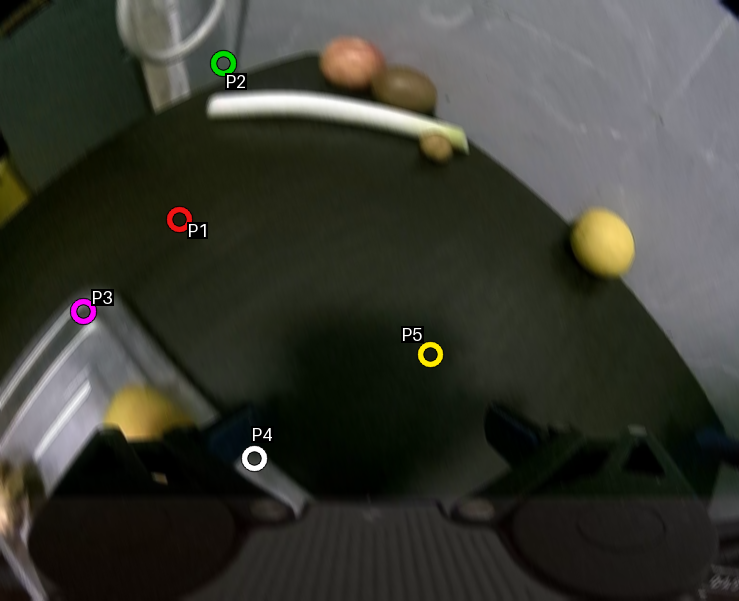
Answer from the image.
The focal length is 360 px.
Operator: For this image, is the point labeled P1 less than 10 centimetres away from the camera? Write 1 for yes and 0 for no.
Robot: 0
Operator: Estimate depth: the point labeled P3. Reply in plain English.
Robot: 17.8 centimetres or so.
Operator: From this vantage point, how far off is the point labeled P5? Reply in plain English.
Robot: 21.9 centimetres, roughly.
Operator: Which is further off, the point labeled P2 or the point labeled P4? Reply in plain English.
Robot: It's the point labeled P2.
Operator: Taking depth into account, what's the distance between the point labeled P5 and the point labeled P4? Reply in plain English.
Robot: Close to 12.3 centimetres.
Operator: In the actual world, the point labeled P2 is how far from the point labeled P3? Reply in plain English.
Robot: ~56.8 centimetres
